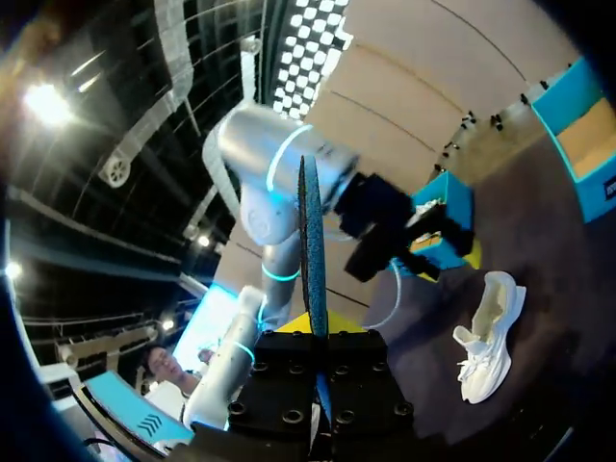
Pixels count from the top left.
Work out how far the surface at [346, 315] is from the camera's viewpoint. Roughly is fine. 7 ft
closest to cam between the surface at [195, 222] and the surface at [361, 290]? the surface at [361, 290]
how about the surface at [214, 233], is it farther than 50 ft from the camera no
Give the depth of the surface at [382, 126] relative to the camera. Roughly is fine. 7 ft
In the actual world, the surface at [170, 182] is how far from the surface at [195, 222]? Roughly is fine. 5 ft
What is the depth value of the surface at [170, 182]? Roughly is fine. 13 ft
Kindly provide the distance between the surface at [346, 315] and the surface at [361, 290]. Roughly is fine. 1 ft
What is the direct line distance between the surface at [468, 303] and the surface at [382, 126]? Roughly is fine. 8 ft
